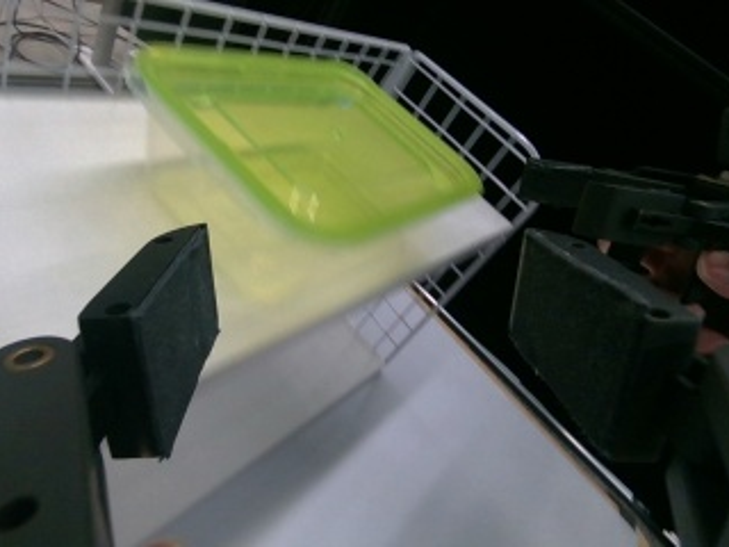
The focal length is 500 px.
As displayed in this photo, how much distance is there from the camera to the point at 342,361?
17.92 inches

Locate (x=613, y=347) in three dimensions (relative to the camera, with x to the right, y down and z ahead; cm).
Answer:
(3.8, 1.1, 7.9)

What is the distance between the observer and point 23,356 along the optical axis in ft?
0.22

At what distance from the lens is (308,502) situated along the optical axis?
36.0 centimetres

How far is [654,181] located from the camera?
0.896 ft

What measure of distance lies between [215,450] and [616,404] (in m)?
0.31

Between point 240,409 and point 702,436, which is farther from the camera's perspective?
point 240,409

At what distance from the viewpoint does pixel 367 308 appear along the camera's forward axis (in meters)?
0.55

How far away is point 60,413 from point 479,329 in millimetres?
651

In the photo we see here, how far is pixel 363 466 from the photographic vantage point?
0.41m

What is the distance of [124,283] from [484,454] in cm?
47.8

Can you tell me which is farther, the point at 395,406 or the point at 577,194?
the point at 395,406

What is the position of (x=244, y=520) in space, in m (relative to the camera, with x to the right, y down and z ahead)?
(-0.081, 0.166, 0.327)

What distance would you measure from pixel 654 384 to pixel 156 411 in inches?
2.95

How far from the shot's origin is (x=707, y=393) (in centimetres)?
6.9

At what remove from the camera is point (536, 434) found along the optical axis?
0.56 m

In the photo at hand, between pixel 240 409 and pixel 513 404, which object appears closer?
pixel 240 409
